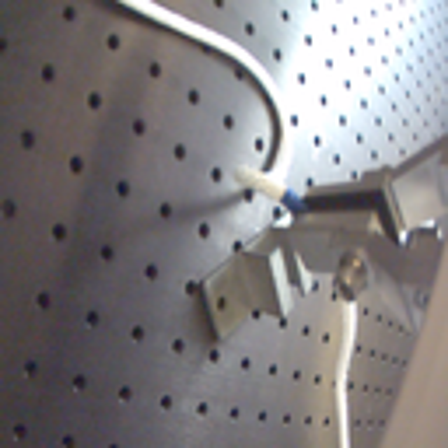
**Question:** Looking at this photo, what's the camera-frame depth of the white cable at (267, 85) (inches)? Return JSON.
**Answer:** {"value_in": 8.7}

